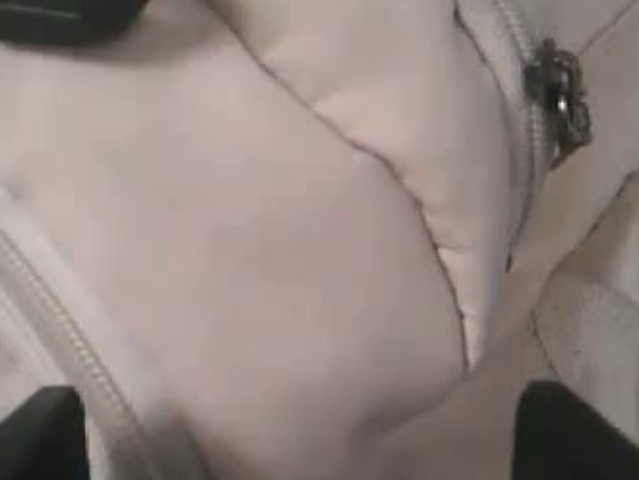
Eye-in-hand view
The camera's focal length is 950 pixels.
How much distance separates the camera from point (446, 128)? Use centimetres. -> 14.3 centimetres.
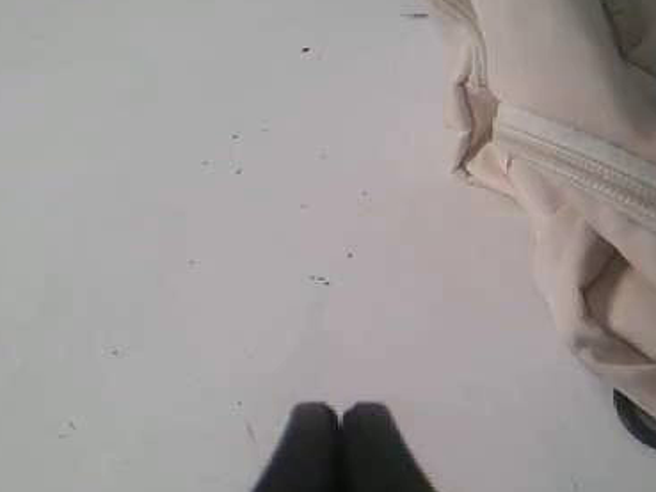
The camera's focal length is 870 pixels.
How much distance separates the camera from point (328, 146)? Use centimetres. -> 37.8 centimetres.
